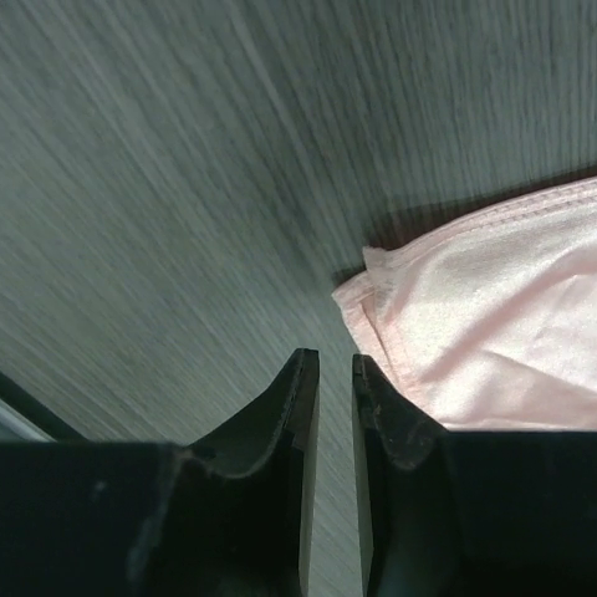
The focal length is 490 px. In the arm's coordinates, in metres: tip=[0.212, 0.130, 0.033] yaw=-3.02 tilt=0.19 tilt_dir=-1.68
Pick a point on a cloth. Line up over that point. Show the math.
Cloth: at (576, 305)
Going straight down, the gripper lands at: (330, 313)
Offset right in the image ≈ 0.085 m
Offset up in the image ≈ 0.001 m
Image right, in the arm's axes = (cos(yaw), sin(yaw)) = (cos(-3.02), sin(-3.02)) = (-0.993, -0.121)
Image up, in the arm's axes = (-sin(yaw), cos(yaw)) = (0.121, -0.993)
Move = offset right × image right + offset up × image up = 0.085 × (-0.993, -0.121) + 0.001 × (0.121, -0.993) = (-0.084, -0.011) m
Goal = tip + move = (0.212, 0.130) + (-0.084, -0.011) = (0.128, 0.119) m
Distance to move = √((-0.084)² + (-0.011)²) = 0.085 m
Lined up to begin with (within 0.02 m)? 0.085 ≥ 0.02, so no
